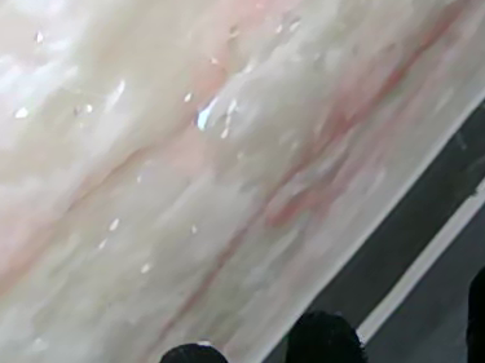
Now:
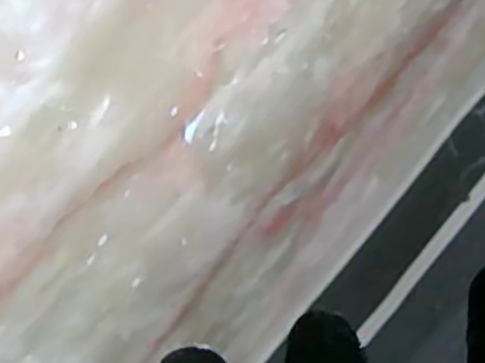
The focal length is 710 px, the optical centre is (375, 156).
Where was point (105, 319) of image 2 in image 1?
[114, 304]
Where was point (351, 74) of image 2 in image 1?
[362, 65]
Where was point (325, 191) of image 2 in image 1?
[333, 182]
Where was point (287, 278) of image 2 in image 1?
[293, 268]
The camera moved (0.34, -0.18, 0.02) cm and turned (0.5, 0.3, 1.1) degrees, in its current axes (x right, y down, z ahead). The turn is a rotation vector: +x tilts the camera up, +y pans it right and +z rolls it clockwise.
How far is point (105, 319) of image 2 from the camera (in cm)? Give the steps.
Match in image 1: (114, 304)
Lens distortion: small
Corrected for the turn = (114, 304) rotated by (-0.5, -0.3, -1.1) degrees = (112, 316)
Shift in x = 112 - 105 = 7 px, too small to triangulate
Depth ≈ 33.8 cm
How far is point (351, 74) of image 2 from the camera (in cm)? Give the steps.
Match in image 1: (362, 65)
Lens distortion: small
Corrected for the turn = (362, 65) rotated by (-0.5, -0.3, -1.1) degrees = (357, 72)
Shift in x = 357 - 351 = 6 px, too small to triangulate
Depth ≈ 40.4 cm
